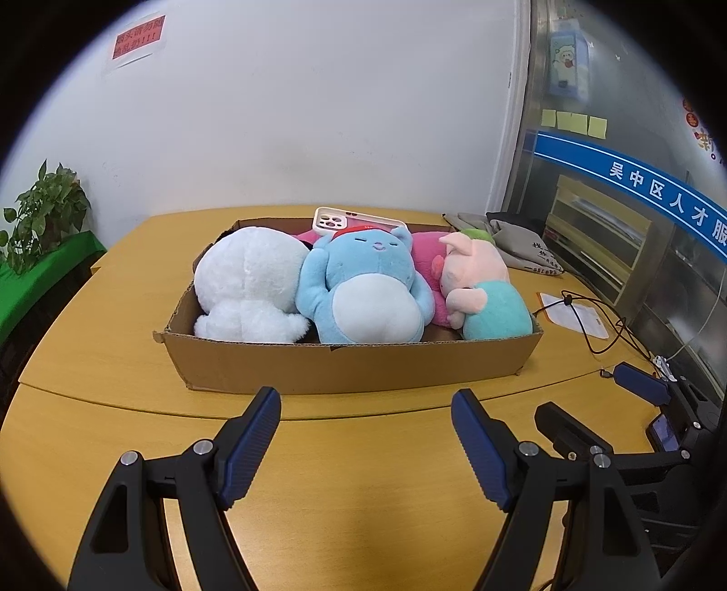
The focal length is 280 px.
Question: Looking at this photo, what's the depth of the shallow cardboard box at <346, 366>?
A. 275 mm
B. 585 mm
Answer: A. 275 mm

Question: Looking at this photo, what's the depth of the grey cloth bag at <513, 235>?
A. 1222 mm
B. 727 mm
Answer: B. 727 mm

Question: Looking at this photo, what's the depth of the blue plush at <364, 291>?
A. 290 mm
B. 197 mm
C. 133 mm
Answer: A. 290 mm

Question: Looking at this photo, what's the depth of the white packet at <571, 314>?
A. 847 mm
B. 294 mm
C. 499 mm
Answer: C. 499 mm

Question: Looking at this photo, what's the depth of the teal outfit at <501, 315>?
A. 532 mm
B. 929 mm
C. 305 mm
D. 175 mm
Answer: C. 305 mm

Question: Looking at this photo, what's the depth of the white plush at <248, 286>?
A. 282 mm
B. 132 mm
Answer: A. 282 mm

